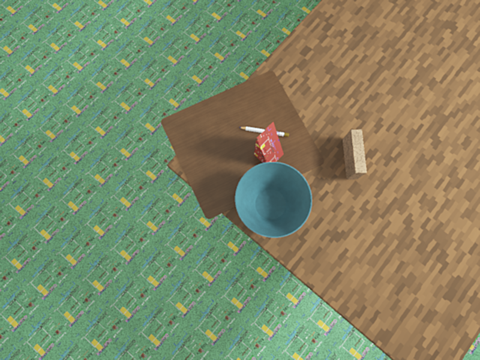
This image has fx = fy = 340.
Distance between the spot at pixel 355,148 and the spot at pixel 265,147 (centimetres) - 20.1 centimeters
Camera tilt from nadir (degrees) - 13°
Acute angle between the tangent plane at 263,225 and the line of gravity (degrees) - 32°
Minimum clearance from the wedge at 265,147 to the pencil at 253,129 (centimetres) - 1.5 centimeters
